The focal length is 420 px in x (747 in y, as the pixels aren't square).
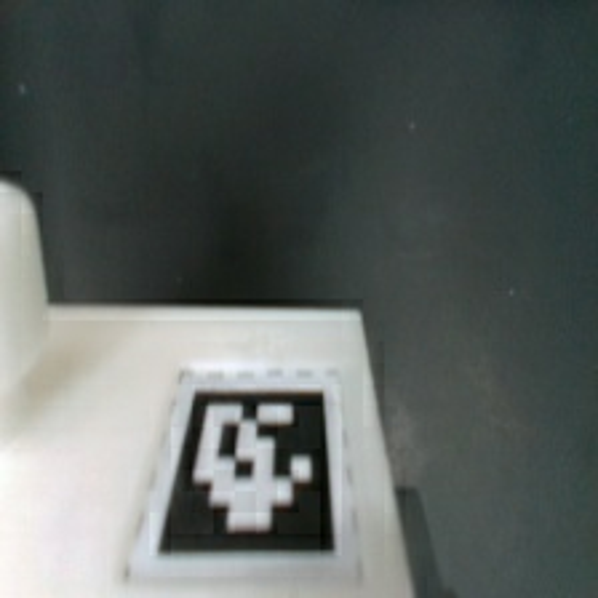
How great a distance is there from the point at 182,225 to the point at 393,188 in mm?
63

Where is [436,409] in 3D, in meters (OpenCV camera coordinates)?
(0.044, 0.021, 0.138)

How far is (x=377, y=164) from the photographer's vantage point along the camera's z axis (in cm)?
12.1

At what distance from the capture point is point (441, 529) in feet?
0.486

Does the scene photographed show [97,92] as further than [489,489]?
No

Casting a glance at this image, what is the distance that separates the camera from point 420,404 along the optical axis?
0.138 meters

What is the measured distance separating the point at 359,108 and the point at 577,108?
0.195 feet

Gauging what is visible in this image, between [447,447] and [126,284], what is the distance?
108 millimetres

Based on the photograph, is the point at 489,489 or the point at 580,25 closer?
the point at 580,25

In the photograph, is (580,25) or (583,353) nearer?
(580,25)

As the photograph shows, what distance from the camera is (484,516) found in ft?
0.480

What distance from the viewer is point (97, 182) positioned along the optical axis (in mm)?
127

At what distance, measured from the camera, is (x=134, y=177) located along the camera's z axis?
126 mm

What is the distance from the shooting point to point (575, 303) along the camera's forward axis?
12.8 cm

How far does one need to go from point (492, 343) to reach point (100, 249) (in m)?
0.123

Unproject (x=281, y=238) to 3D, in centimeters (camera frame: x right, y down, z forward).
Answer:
(-0.7, -0.9, 12.8)

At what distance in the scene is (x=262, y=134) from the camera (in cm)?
12.1

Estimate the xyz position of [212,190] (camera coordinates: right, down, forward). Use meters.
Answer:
(-0.027, -0.017, 0.125)

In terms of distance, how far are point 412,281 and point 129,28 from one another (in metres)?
0.091

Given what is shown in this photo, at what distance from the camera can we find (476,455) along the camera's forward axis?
14.1cm
